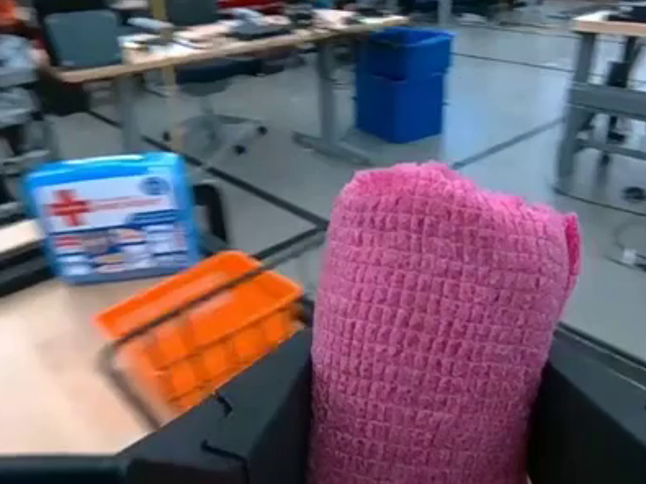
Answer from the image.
[INFO] range to the spot at 2,303: 61.7 cm.
[INFO] farther one between the spot at 183,203 and the spot at 136,69: The spot at 136,69.
[INFO] front-most of the spot at 417,435, the spot at 13,69: The spot at 417,435.
[INFO] spatial distance the spot at 183,203 to the spot at 417,435: 55.8 cm.
